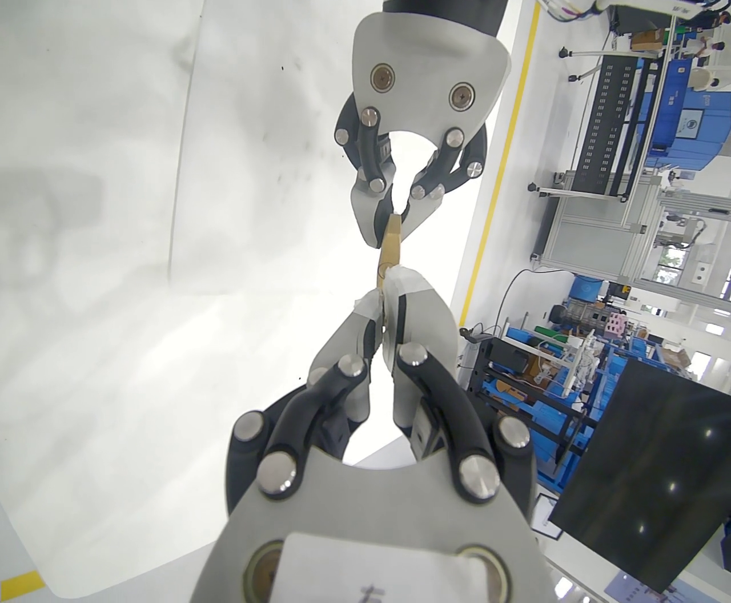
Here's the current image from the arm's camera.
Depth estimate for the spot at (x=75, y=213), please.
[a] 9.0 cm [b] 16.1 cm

[b]

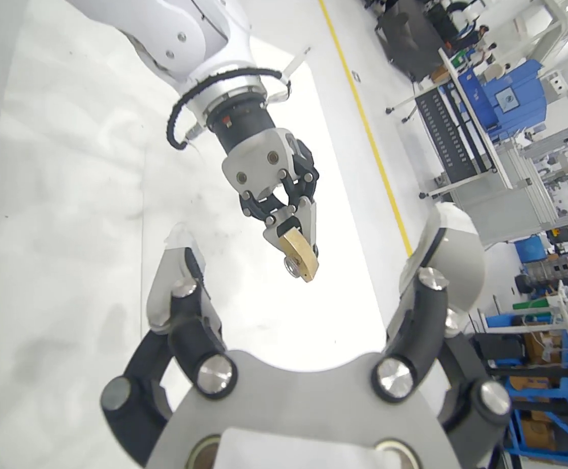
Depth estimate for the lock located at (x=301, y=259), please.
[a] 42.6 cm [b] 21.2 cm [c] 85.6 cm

[b]

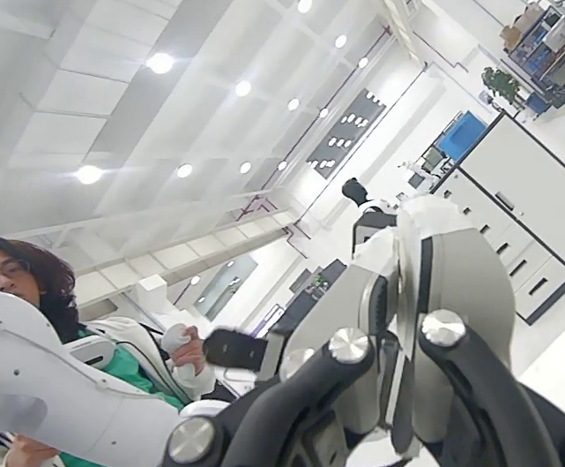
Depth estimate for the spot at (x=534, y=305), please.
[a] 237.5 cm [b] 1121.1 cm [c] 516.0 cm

[a]

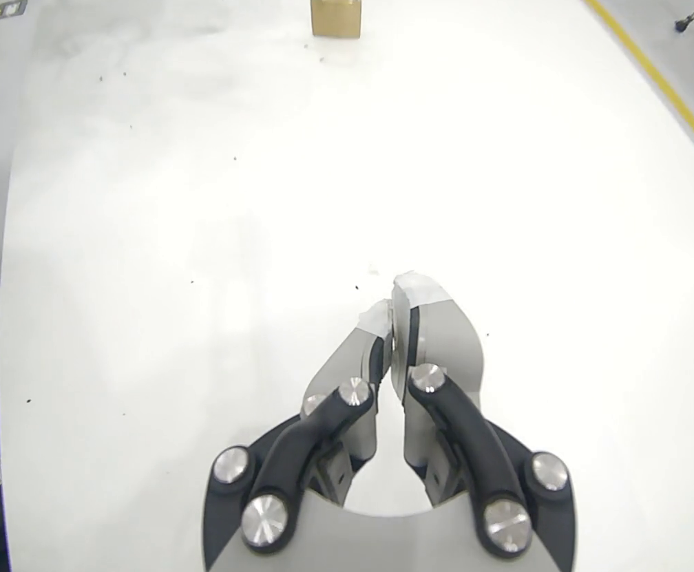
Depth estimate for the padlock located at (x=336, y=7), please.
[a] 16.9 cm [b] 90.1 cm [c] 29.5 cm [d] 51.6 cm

[c]

